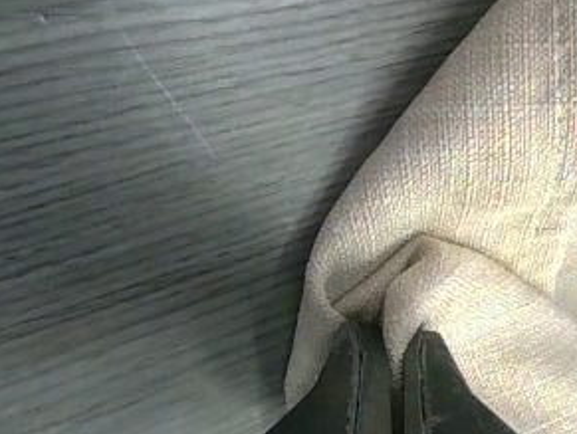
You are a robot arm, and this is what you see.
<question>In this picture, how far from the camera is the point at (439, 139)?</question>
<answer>13.7 cm.</answer>
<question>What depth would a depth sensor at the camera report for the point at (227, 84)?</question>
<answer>12.0 cm.</answer>
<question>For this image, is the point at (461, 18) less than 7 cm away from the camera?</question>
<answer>No.</answer>
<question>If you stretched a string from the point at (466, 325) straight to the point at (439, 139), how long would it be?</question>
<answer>3.9 cm.</answer>
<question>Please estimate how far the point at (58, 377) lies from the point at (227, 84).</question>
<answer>5.3 cm.</answer>
